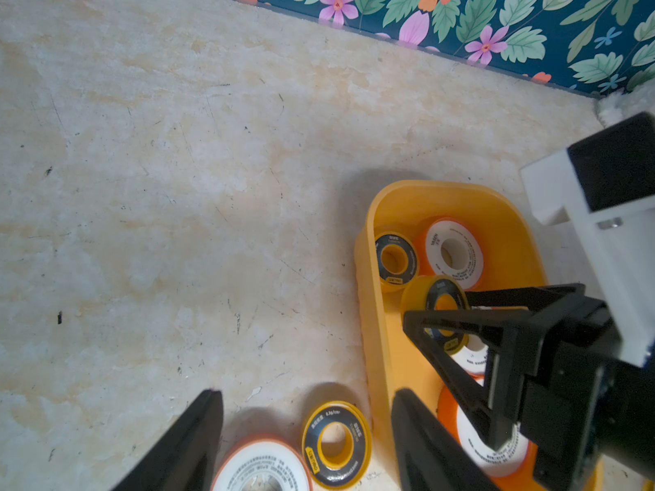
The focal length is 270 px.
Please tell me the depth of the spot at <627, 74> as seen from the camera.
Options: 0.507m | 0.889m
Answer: 0.507m
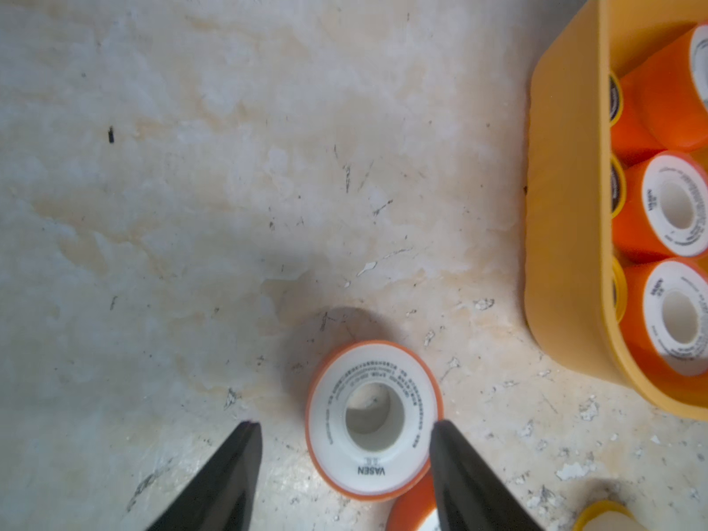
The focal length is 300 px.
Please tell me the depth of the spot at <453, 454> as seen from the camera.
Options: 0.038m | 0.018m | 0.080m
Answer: 0.080m
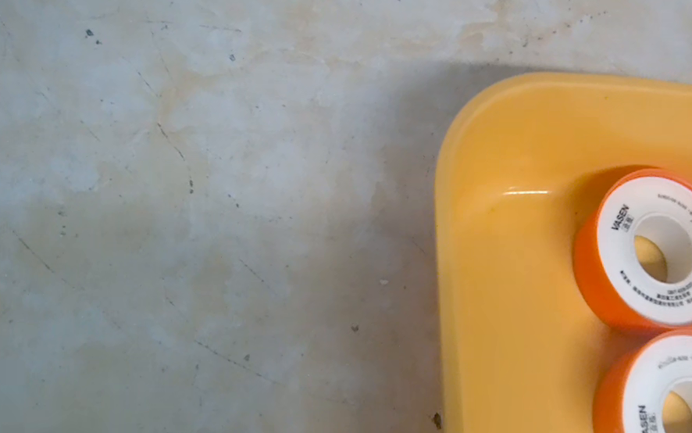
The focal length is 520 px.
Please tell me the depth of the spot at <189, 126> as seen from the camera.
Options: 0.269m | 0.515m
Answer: 0.269m
